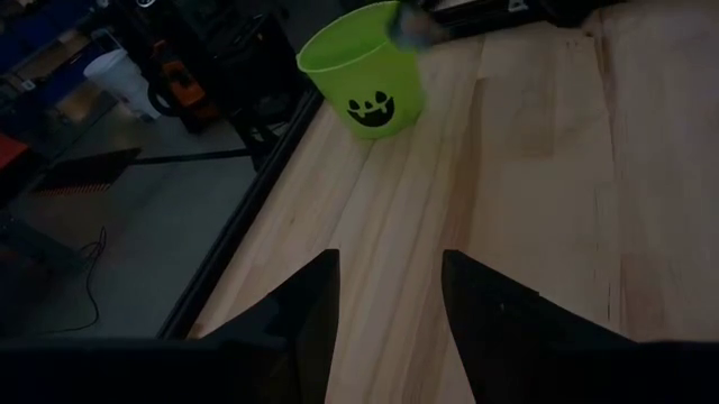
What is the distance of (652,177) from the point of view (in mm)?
296

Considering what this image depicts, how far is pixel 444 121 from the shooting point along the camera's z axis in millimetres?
446

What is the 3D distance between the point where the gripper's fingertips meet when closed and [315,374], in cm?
4.3

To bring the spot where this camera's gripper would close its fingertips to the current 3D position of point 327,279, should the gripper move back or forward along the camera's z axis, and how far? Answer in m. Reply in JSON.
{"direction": "back", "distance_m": 0.027}

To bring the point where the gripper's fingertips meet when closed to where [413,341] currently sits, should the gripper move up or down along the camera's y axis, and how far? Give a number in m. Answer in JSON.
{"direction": "down", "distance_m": 0.090}

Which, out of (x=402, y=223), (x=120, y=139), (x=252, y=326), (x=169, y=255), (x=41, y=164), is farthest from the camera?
(x=41, y=164)

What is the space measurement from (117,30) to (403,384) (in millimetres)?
3881

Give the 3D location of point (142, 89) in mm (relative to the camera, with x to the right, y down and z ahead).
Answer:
(-1923, -1015, 3154)

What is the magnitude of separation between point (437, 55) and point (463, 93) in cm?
12.2

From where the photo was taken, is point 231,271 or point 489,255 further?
point 231,271

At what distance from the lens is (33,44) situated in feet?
12.699

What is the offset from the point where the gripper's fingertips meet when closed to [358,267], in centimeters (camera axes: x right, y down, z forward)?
(-1.3, 4.2, 24.8)

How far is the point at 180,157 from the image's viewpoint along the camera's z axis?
2722 millimetres

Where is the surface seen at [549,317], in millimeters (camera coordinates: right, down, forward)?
(34, 20, 66)

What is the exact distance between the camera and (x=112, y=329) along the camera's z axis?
1773 millimetres

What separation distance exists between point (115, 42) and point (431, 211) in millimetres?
3870

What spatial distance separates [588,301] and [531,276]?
0.041 m

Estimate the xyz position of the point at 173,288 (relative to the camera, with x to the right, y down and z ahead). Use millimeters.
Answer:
(-935, 417, 1795)

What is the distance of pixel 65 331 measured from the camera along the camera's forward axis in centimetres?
190.7

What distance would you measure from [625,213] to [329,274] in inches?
11.64

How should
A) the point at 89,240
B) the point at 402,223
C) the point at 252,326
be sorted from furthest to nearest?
the point at 89,240, the point at 402,223, the point at 252,326

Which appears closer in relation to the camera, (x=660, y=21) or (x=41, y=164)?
(x=660, y=21)

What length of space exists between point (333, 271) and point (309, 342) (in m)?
0.025

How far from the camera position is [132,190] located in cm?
269.1

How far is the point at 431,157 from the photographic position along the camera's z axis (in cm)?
41.5

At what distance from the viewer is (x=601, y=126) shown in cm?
34.9
